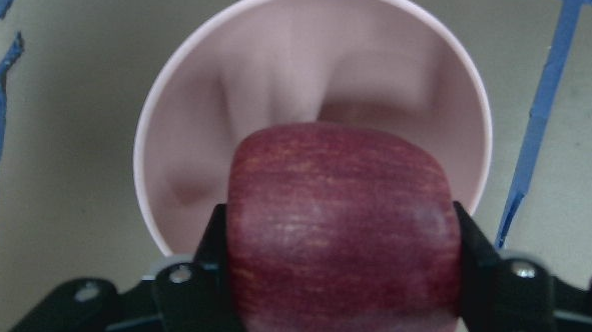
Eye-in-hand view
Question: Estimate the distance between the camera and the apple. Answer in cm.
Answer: 12.5 centimeters

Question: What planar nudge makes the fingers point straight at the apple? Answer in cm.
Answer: 0.1 centimeters right / 1.6 centimeters up

